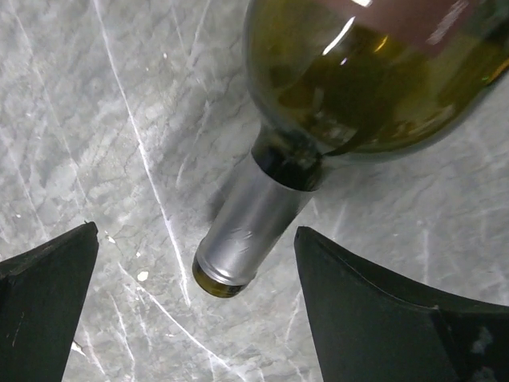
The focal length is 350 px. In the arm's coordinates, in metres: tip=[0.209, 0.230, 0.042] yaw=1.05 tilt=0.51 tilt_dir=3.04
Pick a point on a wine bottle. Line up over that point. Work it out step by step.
Wine bottle: pixel (373, 68)
Where the gripper would land: (211, 199)
Offset right in the image ≈ 0.054 m
Offset up in the image ≈ 0.069 m
Image right, in the arm's axes = (cos(yaw), sin(yaw)) = (cos(1.05), sin(1.05)) = (0.498, 0.867)
Image up, in the arm's axes = (-sin(yaw), cos(yaw)) = (-0.867, 0.498)
Move = offset right × image right + offset up × image up = 0.054 × (0.498, 0.867) + 0.069 × (-0.867, 0.498) = (-0.033, 0.081) m
Goal = tip + move = (0.209, 0.230) + (-0.033, 0.081) = (0.176, 0.311) m
Length of the move = √((-0.033)² + 0.081²) = 0.087 m
Lined up to begin with (within 0.02 m)? 0.087 ≥ 0.02, so no
